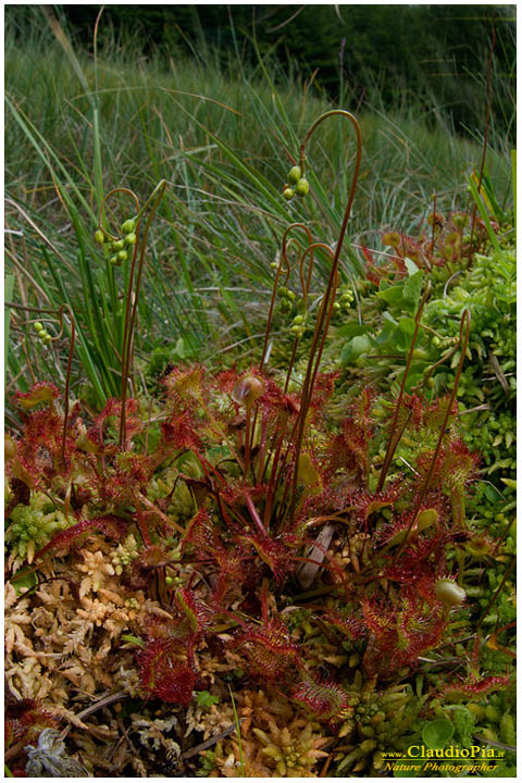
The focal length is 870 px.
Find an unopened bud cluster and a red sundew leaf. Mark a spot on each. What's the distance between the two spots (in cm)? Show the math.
Unopened bud cluster: at (119, 243), depth ≈ 20.6 cm
Red sundew leaf: at (82, 527), depth ≈ 22.8 cm
Gap in the image plane ≈ 7.2 cm
Depth gap = 22.8 - 20.6 = 2.2 cm
Straight-line distance = √(gap in the image plane² + depth gap²) = √(7.2² + 2.2²) = 7.5 cm
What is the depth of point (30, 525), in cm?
24.1
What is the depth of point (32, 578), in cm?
23.7
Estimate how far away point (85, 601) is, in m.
0.231
